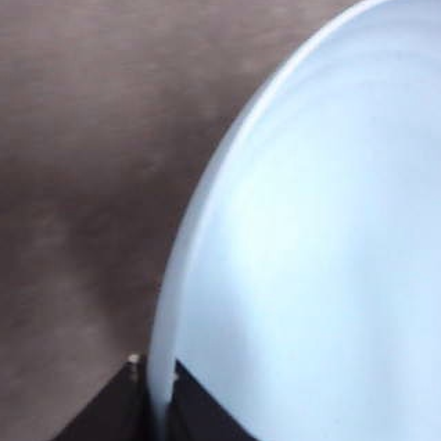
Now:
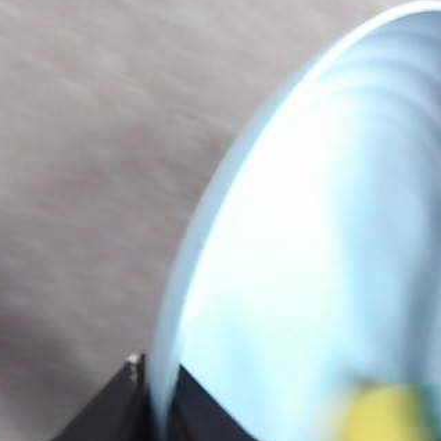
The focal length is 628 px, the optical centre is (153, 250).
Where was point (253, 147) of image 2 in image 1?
moved
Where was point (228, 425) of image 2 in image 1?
on the gripper
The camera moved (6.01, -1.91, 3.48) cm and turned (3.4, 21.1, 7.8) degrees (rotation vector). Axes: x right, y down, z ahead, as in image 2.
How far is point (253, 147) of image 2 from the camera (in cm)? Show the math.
Same point in image 1: it moved, so can't triangulate
Depth: about 13.7 cm
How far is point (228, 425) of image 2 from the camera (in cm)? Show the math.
Same point in image 1: it moves with the camera, so can't triangulate
Depth: about 9.9 cm
